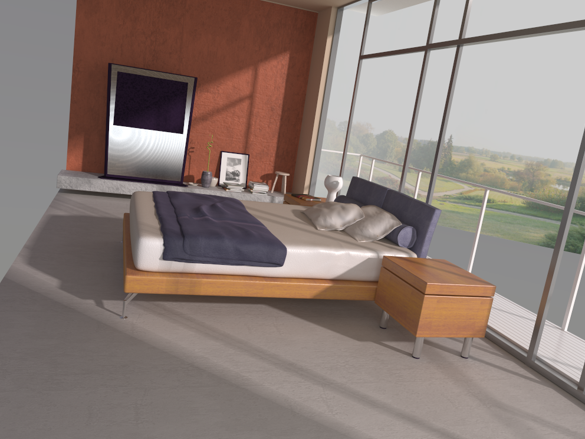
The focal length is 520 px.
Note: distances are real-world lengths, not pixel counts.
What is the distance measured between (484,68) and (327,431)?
2280cm

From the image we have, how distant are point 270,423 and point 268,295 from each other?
133cm

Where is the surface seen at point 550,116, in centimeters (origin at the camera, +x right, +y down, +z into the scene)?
(1075, -429, 2186)

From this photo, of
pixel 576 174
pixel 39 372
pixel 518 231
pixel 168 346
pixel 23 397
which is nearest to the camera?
pixel 23 397

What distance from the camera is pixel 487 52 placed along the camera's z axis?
22429mm

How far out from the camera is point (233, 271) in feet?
12.4

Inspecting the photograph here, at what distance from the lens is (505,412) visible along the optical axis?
3067 mm

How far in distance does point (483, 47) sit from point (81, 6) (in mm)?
19365

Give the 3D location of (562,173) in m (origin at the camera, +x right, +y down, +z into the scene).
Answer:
(11.31, -1.91, 21.95)

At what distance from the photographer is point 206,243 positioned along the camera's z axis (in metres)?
3.66

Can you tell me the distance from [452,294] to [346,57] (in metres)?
22.7

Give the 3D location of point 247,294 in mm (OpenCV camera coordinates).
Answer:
(-328, 546, 3795)

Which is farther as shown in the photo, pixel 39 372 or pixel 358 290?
pixel 358 290

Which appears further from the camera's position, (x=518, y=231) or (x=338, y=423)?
(x=518, y=231)

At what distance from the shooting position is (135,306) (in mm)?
3781

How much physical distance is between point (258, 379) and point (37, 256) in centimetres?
260

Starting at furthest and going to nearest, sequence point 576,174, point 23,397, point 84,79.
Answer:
point 84,79
point 576,174
point 23,397

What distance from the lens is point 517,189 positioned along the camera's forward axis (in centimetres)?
2266

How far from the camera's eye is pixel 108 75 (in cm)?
718

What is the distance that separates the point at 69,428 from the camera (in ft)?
7.64

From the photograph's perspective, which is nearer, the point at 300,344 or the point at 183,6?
the point at 300,344

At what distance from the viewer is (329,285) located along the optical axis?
13.1 feet

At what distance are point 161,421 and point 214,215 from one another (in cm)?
217
